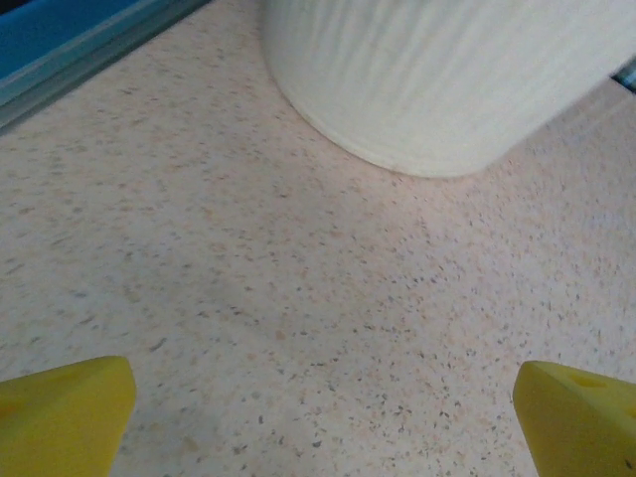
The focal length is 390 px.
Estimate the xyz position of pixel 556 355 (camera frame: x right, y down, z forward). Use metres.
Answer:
(0.148, 0.073, 0.238)

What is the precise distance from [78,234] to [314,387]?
137 mm

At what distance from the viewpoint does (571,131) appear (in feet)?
1.147

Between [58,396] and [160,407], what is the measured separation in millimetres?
107

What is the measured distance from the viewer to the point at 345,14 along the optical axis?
0.190 metres

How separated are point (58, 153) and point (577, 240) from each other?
1.138 feet

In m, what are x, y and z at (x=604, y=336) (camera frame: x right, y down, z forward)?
(0.192, 0.066, 0.255)

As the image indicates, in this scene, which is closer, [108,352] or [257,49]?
[108,352]

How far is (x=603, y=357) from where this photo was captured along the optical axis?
9.75 inches

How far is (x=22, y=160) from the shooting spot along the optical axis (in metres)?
0.195

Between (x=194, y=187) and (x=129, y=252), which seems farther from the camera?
(x=194, y=187)

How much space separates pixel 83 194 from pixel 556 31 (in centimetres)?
23.3

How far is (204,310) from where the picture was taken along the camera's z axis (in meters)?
0.188

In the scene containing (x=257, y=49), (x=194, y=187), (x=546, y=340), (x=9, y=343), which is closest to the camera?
(x=9, y=343)

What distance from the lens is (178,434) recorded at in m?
0.163

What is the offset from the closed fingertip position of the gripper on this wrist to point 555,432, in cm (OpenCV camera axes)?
(4.7, 0.5, -1.5)

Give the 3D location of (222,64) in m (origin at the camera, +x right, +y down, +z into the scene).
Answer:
(-0.065, -0.119, 0.262)

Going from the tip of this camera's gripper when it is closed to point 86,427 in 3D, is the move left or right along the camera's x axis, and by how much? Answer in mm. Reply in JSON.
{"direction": "left", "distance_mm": 48}

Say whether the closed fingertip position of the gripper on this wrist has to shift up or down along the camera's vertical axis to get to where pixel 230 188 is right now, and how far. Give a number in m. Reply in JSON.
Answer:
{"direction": "up", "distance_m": 0.063}

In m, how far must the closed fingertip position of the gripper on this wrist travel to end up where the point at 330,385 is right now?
0.105

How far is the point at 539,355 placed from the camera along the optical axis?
0.767 ft

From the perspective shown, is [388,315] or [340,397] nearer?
[340,397]

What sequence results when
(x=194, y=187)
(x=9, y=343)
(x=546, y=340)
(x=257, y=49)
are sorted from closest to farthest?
(x=9, y=343) < (x=194, y=187) < (x=546, y=340) < (x=257, y=49)

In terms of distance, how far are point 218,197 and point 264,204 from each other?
0.026 metres

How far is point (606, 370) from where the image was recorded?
244mm

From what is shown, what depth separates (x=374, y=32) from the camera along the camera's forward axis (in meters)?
0.188

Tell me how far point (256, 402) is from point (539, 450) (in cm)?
12.5
